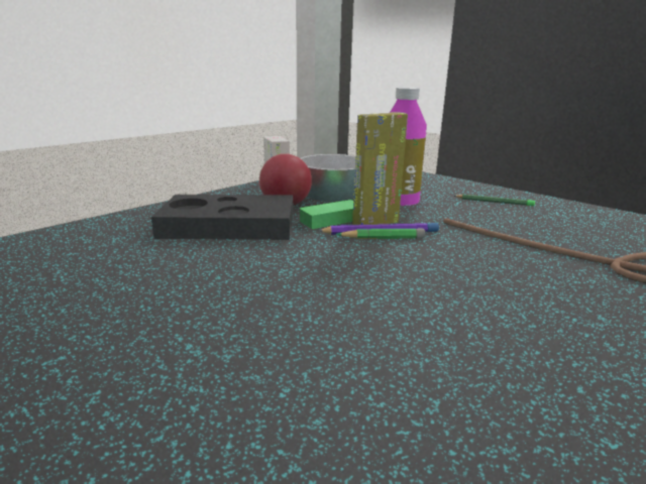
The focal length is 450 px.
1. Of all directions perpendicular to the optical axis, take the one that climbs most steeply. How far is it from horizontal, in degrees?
68
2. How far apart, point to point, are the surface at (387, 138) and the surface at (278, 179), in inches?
5.5
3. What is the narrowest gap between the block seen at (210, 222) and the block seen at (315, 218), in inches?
0.3
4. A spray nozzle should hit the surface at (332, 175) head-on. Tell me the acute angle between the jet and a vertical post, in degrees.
86
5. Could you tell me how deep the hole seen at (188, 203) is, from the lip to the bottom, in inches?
0.4
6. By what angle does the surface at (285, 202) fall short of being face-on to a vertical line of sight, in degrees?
0
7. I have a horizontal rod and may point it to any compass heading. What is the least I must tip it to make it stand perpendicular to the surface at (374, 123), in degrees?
0
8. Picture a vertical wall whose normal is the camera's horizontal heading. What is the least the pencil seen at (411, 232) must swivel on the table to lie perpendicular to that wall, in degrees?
85
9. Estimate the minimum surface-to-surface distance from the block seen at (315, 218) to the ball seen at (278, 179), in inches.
1.3
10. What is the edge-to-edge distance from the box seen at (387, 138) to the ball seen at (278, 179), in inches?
3.0
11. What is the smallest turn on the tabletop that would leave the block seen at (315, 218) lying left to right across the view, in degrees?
31
